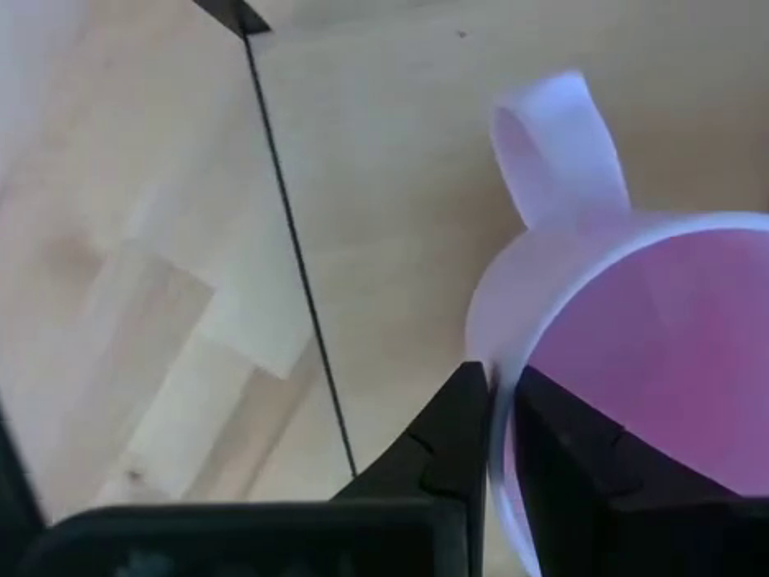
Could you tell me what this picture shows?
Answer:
A black gripper has its jaws around the rim of a pinkish-lilac mug above a light wooden surface.
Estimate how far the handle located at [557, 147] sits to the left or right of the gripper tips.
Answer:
13 millimeters to the right
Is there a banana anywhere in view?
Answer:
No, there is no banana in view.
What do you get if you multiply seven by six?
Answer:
Seven multiplied by six is 42.
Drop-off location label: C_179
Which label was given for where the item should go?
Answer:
The label given is C_179.
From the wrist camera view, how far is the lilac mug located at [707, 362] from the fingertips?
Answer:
68 millimeters
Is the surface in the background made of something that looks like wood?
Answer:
Yes, the surface looks like light-coloured wood.
